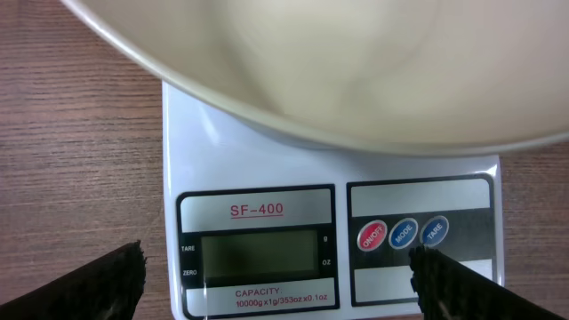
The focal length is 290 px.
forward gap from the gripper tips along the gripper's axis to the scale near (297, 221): 30 millimetres
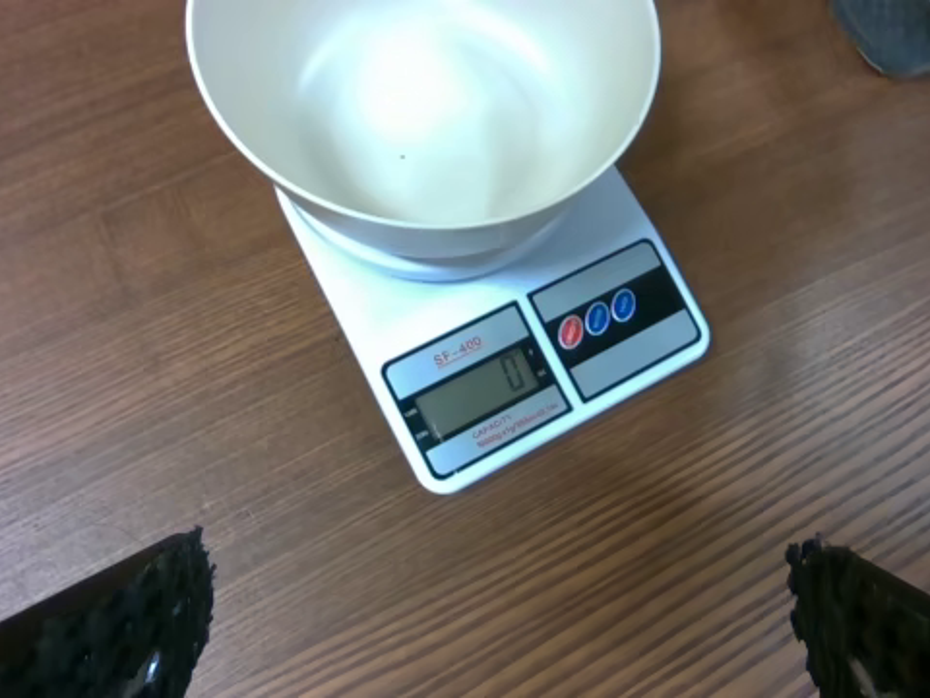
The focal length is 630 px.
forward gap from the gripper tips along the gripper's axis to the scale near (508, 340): 182 millimetres
